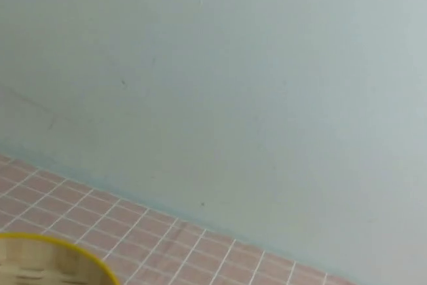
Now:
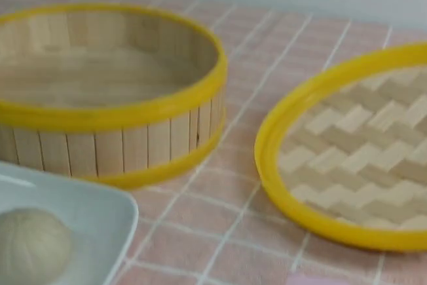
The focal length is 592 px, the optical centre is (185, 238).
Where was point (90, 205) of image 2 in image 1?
out of view
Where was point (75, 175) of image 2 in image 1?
out of view
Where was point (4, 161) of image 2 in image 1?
out of view
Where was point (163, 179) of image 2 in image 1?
out of view
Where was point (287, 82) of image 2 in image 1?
out of view
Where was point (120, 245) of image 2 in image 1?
out of view
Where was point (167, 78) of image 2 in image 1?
out of view
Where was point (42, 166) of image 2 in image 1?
out of view
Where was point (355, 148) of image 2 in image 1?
out of view
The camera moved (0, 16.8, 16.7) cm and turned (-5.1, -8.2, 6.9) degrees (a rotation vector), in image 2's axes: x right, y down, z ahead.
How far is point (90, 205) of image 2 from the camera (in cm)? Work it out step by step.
Same point in image 1: out of view, so can't triangulate
Depth ~ 39.1 cm
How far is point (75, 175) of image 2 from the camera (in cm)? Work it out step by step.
Same point in image 1: out of view, so can't triangulate
Depth ~ 42.1 cm
